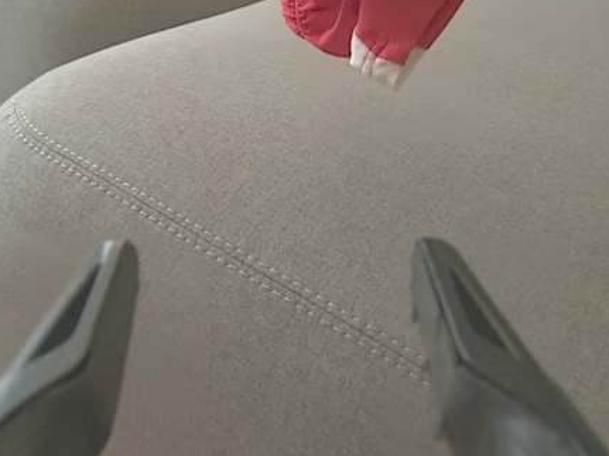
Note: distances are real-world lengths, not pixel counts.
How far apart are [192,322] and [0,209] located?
0.507ft

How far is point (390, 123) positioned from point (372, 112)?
1.5 cm

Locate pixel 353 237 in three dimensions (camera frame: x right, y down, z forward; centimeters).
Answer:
(2.5, 0.5, 35.5)

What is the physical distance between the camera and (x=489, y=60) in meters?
0.533

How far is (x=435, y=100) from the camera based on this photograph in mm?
456

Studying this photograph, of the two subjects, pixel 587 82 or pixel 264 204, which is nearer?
pixel 264 204

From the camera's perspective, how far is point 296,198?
371mm

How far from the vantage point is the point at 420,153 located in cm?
40.3

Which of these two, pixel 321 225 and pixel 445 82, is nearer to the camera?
pixel 321 225

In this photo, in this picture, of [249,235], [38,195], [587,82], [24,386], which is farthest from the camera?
[587,82]

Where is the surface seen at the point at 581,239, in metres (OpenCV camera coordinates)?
(0.147, 0.006, 0.371)

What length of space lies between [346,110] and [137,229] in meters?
0.147

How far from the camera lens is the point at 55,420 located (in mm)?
80

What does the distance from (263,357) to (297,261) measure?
0.163 feet

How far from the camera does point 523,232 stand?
36.7 centimetres

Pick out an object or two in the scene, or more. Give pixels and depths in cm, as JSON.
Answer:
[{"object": "seat", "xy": [523, 187], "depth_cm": 39.6}]

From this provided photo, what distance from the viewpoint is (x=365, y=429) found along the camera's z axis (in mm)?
326

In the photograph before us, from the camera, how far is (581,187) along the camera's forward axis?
404 mm
